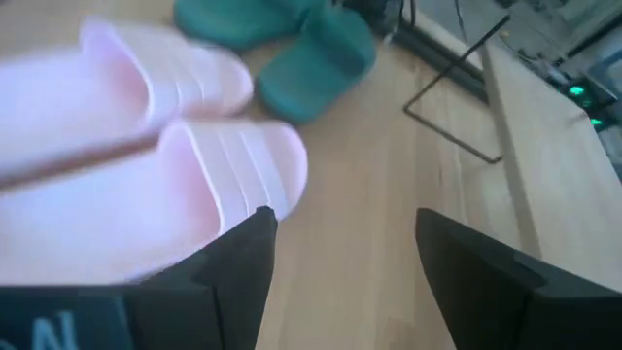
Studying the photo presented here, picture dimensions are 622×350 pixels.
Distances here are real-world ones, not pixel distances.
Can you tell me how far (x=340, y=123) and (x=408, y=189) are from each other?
123 millimetres

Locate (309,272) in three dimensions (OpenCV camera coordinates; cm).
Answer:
(0.0, 9.1, 29.2)

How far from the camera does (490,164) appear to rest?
21.14 inches

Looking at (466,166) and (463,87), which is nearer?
(466,166)

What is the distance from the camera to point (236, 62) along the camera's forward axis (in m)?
0.327

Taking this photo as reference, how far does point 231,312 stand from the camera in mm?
69

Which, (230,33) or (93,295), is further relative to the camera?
(230,33)

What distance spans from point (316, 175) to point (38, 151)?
242 millimetres

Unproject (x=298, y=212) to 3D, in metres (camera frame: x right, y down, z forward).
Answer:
(-0.011, 0.037, 0.316)

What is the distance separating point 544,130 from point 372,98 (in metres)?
0.216

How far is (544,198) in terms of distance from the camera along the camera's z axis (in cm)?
26.1

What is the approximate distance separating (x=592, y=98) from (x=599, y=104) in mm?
80

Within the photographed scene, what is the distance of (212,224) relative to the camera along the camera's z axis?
0.271 metres

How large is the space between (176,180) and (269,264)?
0.674 ft

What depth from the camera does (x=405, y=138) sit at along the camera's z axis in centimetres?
45.7

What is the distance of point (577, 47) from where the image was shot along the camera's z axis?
11.362ft

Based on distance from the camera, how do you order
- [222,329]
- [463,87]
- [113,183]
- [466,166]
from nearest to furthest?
[222,329], [113,183], [466,166], [463,87]

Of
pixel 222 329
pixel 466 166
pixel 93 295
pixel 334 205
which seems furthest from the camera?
pixel 466 166

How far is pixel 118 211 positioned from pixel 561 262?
0.334 meters

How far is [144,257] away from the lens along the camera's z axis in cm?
23.5

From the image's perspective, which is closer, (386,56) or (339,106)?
(339,106)

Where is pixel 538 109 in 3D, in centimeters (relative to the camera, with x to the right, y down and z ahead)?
(26.1, -7.5, 35.3)

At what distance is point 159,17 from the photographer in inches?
13.67
